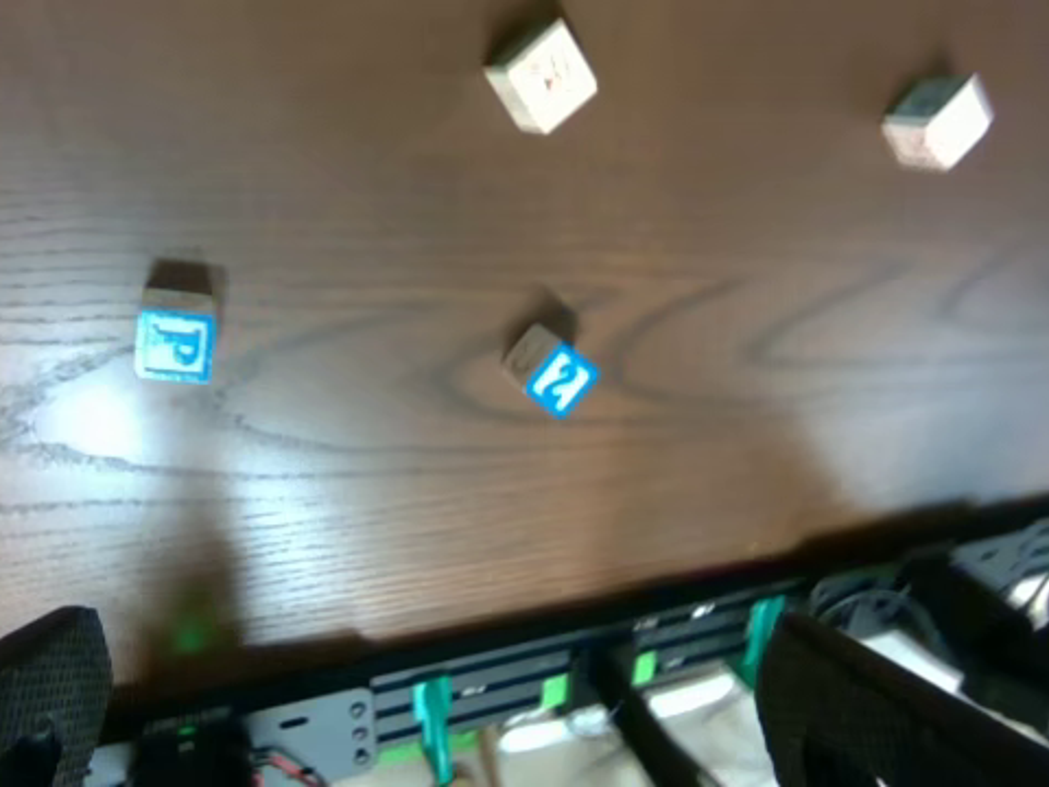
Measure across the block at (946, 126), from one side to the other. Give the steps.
Actual size: about 4.2 cm
Edges: (910, 90), (968, 149)
Size in pixels = sqrt((968 - 910)^2 + (149 - 90)^2) = 83 px
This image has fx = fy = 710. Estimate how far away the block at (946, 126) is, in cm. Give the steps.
Depth = focal length * actual size / size in pixels = 710 * 4.2 / 83 = 35.9 cm
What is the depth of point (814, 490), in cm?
47.2
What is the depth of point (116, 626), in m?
0.362
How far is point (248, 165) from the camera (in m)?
0.294
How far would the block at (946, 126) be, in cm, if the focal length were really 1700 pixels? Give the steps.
Depth = focal length * actual size / size in pixels = 1700 * 4.2 / 83 = 86.0 cm
